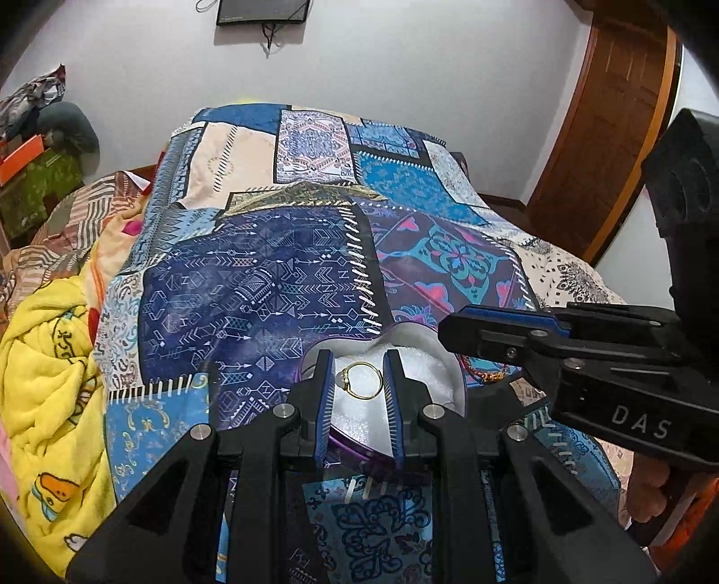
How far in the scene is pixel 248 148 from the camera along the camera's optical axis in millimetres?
479

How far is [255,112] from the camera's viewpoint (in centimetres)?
53.9

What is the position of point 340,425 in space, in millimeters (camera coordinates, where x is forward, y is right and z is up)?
(124, -10, -67)

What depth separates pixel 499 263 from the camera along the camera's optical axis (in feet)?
0.955

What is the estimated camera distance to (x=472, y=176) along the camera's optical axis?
1712 millimetres

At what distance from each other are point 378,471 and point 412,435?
0.081 m

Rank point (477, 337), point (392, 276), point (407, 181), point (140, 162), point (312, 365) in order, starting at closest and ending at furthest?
point (477, 337) → point (312, 365) → point (392, 276) → point (407, 181) → point (140, 162)

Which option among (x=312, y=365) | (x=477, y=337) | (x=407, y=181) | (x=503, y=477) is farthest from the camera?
(x=407, y=181)

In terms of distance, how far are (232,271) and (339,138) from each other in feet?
1.702

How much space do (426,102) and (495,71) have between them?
54.0 centimetres

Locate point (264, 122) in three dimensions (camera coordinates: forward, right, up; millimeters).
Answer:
(534, -227, 393)

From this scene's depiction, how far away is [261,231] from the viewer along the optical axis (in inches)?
9.36

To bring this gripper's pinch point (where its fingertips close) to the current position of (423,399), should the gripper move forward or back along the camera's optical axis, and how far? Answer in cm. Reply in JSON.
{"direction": "back", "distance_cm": 4.4}

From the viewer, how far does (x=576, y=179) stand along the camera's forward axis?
1.395 metres

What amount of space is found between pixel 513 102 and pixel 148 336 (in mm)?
2068

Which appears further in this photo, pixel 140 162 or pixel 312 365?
pixel 140 162

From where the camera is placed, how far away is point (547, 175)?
165.0cm

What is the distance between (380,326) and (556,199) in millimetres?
2143

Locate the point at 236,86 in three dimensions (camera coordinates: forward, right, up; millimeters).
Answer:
(932, -579, 949)

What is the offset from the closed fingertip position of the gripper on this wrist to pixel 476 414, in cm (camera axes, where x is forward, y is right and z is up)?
(4.3, 8.4, -5.6)

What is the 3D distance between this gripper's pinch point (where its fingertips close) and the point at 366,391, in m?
0.022

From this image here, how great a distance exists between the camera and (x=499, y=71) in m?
1.119

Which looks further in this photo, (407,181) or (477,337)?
(407,181)

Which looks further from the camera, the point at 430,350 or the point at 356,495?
the point at 430,350

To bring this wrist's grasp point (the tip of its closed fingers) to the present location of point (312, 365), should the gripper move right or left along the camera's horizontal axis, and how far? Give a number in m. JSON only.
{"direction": "left", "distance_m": 0.026}

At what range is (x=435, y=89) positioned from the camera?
3.891 ft

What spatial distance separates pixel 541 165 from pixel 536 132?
11.43 inches
